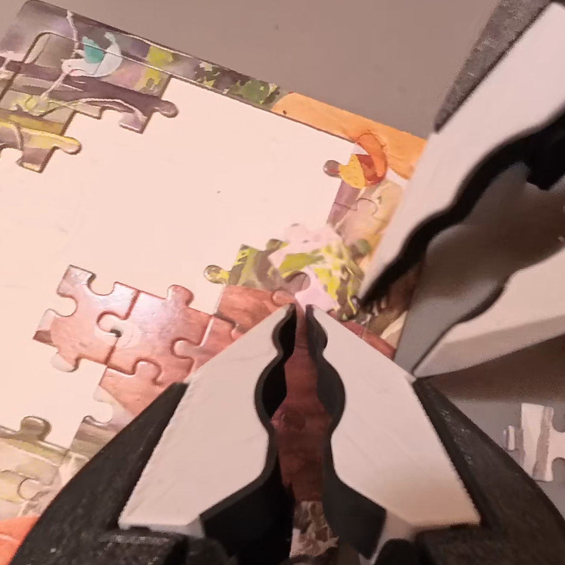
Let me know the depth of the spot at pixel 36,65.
200 mm.
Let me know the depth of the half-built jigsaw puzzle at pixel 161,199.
178 mm.
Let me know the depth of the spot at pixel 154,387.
148 mm.
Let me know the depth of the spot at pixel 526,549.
50 mm.
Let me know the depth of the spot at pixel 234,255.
169 mm.
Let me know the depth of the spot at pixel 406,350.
155 mm.
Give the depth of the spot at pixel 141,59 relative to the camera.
203 mm.
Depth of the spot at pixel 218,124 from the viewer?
192 mm.
